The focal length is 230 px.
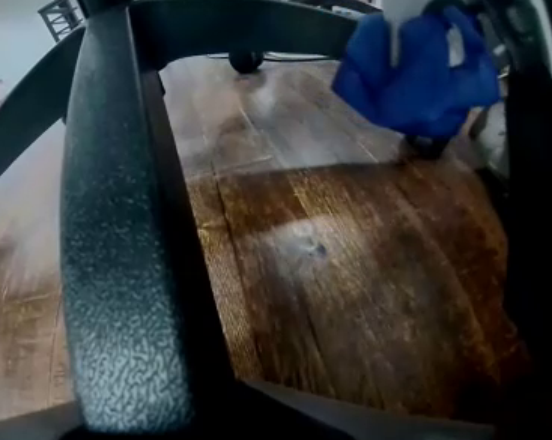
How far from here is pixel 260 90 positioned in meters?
0.37

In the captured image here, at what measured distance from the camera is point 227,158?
245 mm

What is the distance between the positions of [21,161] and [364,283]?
67.6cm

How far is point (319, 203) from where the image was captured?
0.20 m

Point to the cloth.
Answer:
(415, 53)

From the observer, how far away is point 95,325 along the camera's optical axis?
0.199ft

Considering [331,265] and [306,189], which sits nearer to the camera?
[331,265]

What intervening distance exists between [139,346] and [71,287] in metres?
0.04

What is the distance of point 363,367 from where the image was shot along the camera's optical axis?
12.0 cm

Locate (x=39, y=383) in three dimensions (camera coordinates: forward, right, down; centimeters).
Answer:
(7.8, -17.1, 12.0)

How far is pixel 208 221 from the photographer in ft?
0.61

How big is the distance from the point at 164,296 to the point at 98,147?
8.4 centimetres

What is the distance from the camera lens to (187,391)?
0.201 feet

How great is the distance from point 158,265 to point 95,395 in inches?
2.33

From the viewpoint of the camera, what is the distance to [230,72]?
0.45 meters

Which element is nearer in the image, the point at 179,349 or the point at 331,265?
the point at 179,349

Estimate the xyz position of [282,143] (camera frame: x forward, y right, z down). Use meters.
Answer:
(0.262, 0.009, -0.085)

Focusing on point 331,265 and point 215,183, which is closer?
point 331,265
